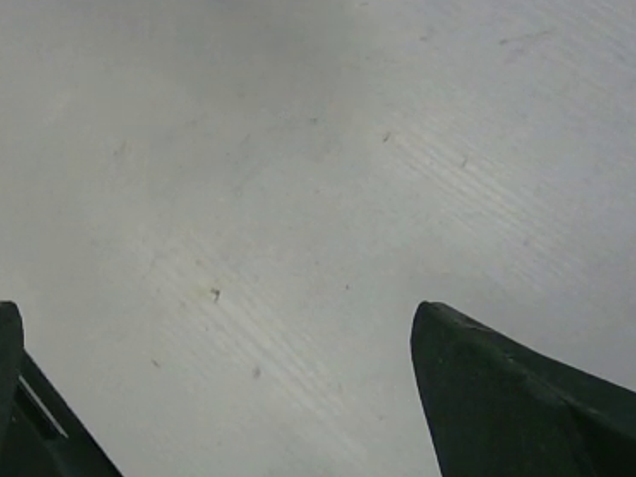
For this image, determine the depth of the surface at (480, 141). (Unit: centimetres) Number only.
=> 32.2
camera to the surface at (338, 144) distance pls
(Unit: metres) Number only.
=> 0.340
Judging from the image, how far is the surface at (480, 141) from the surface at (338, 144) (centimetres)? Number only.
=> 6.7
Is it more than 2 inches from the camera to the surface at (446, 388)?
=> Yes
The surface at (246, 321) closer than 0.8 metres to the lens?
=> Yes
